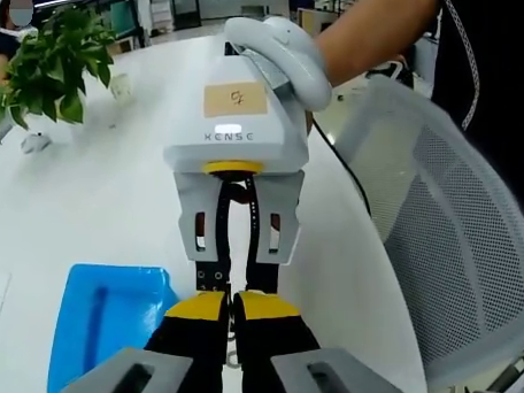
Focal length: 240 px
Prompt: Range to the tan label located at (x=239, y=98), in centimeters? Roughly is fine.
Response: around 9 cm

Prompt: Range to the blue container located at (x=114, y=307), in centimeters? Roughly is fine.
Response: around 23 cm

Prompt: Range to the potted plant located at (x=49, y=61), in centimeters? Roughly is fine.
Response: around 35 cm

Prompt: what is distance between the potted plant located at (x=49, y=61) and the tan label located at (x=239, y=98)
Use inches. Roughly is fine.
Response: around 20 in

